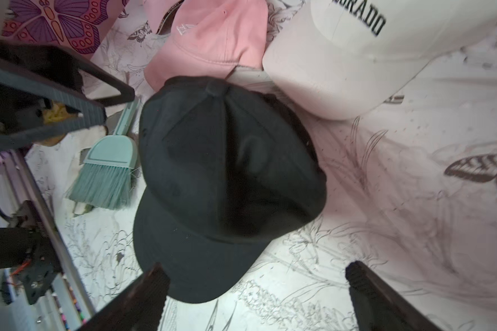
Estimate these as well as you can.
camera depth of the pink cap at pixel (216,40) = 268 millimetres
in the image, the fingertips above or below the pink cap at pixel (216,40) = Below
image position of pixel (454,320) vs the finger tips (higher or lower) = Lower
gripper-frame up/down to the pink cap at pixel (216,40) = 116 millimetres up
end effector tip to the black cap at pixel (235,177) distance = 62 millimetres
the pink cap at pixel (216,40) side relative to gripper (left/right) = Left
